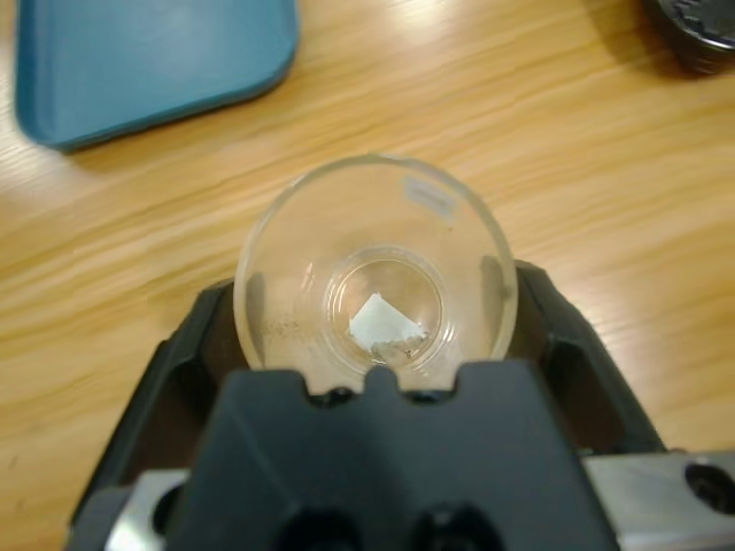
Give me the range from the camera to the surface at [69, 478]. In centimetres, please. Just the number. 17.3
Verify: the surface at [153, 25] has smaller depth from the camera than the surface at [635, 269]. Nope
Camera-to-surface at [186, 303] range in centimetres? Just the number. 17.8
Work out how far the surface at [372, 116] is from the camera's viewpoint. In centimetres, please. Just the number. 18.1
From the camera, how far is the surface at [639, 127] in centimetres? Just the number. 16.9
